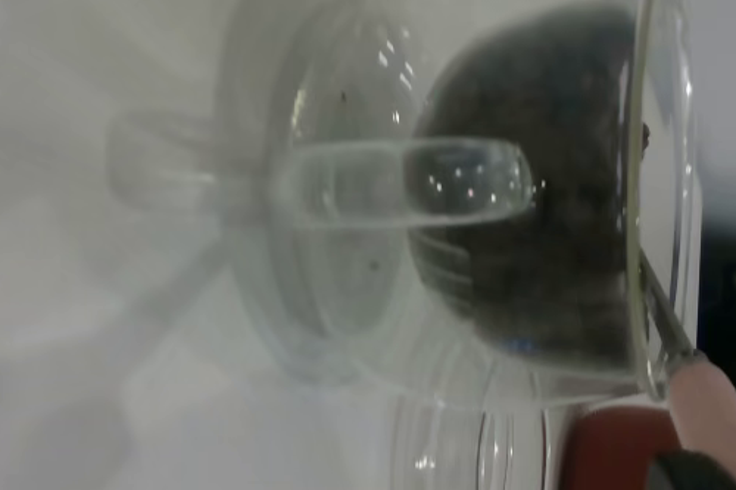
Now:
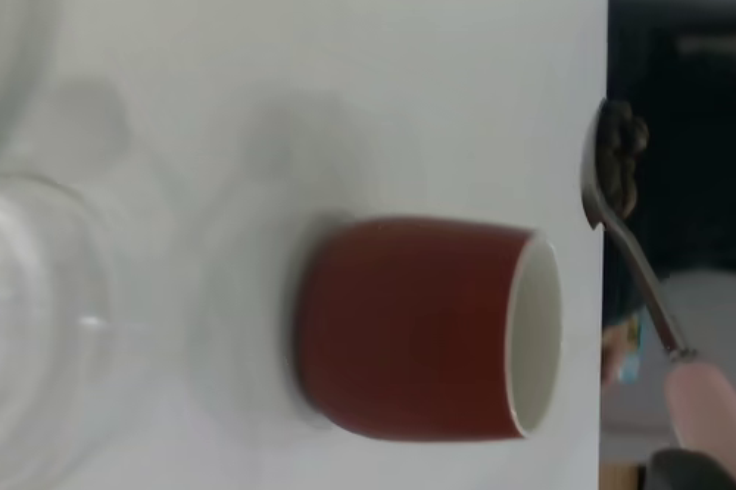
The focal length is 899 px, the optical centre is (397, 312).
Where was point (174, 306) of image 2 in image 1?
[514, 463]
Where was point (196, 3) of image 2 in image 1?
hidden
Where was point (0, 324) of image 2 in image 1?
[459, 459]
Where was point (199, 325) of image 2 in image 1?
[522, 481]
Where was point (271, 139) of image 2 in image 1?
hidden
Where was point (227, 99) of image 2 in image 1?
hidden
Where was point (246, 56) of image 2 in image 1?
hidden
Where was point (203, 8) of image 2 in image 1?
hidden
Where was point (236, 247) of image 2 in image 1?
[540, 423]
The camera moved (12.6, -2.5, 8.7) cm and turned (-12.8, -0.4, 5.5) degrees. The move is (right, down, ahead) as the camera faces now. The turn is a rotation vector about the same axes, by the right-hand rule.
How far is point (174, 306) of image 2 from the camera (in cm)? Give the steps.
In image 1: (514, 463)
Lens distortion: small
Corrected for the turn = (514, 463) rotated by (12.8, 0.4, -5.5) degrees = (523, 249)
Shift in x = 523 - 174 = 349 px
Pixels from centre = 523 - 397 = 126 px
Depth = (focal length * move right - pixels from centre * move ahead) / shift = (899 * 12.6 - 126 * 8.7) / 349 = (11327.4 - 1096.2) / 349 = 10231.2 / 349 = 29.3 cm
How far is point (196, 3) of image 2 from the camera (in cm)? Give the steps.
In image 1: hidden, so can't triangulate
Depth by eye: about 29.7 cm
